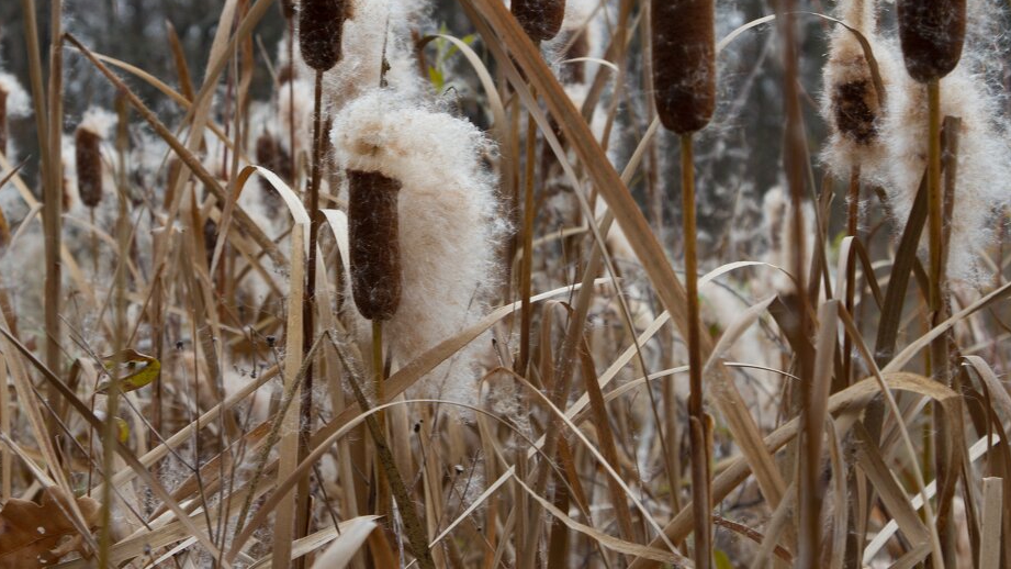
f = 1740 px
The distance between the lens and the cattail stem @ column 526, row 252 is 100.9 cm.
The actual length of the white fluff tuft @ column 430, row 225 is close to 19.2 cm.
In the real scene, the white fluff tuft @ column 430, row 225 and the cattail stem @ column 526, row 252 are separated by 8.6 cm, point to point.
